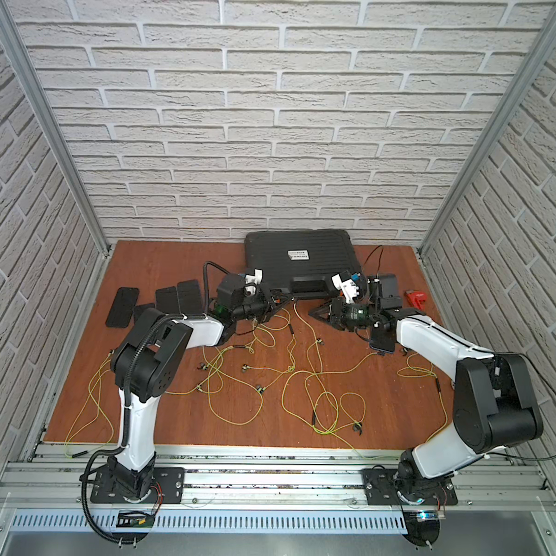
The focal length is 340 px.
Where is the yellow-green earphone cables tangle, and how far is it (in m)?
(286, 354), 0.968 m
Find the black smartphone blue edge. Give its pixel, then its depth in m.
(385, 335), 0.710 m
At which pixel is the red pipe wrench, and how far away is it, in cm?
(417, 297), 109.0 cm
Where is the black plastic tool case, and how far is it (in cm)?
(294, 262), 110.5 cm
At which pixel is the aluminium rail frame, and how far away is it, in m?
(246, 475), 0.787 m
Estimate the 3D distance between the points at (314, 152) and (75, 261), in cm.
81.8
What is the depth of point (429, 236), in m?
1.200
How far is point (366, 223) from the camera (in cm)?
119.8
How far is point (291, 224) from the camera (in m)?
1.199
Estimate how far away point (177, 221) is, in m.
1.183
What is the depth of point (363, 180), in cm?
106.4
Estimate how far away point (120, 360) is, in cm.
54.6
